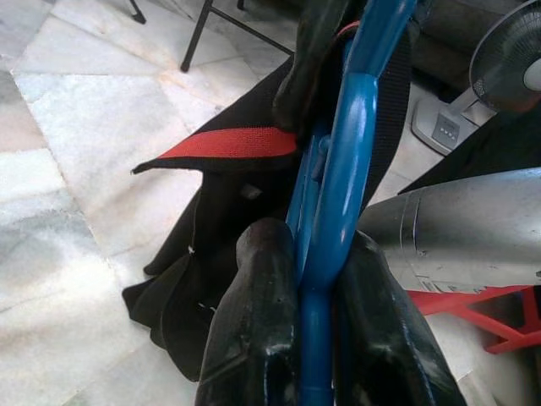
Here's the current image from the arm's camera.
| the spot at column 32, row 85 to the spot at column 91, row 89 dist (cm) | 13.1 |
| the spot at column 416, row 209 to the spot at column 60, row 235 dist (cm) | 70.3 |
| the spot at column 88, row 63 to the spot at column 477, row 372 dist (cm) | 139.7 |
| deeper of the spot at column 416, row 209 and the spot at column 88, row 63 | spot at column 88, row 63 |
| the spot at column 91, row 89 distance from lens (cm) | 89.1 |
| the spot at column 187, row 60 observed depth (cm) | 100.9 |
